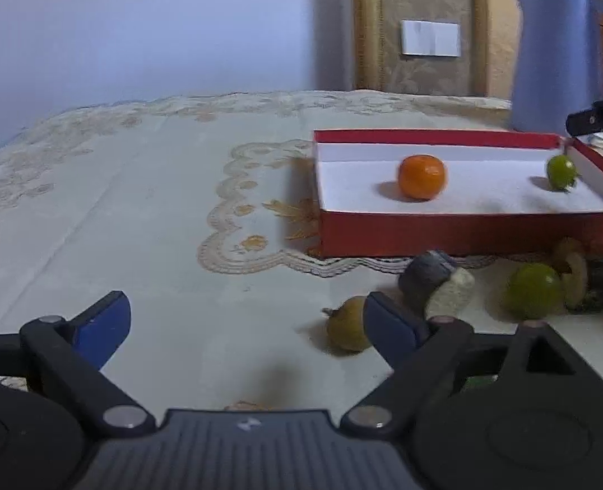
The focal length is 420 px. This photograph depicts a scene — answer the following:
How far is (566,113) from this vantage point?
0.489m

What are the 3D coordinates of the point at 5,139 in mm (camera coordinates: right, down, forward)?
(-808, -274, 912)

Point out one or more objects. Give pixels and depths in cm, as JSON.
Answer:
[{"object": "small green fruit", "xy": [561, 172], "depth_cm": 35.9}, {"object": "brownish round fruit", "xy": [348, 332], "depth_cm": 19.8}, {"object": "orange mandarin", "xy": [422, 176], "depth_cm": 33.8}, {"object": "blue kettle", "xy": [565, 57], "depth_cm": 45.6}]

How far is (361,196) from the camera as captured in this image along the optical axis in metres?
0.364

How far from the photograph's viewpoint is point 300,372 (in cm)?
19.7

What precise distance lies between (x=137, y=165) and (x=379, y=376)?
14.48 inches

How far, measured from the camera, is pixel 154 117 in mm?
613

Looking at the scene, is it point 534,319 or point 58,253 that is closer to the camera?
point 534,319

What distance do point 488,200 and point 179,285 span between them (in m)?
0.273

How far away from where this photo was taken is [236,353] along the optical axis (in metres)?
0.208

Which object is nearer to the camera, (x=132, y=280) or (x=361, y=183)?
(x=132, y=280)

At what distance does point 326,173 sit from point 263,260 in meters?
0.160

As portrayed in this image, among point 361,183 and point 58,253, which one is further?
point 361,183

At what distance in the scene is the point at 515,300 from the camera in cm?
22.0

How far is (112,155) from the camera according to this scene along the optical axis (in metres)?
0.469

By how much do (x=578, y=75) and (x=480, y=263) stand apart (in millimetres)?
408

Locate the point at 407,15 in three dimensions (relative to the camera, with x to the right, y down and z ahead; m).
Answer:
(0.283, -0.561, 0.911)

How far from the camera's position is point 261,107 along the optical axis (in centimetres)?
66.2
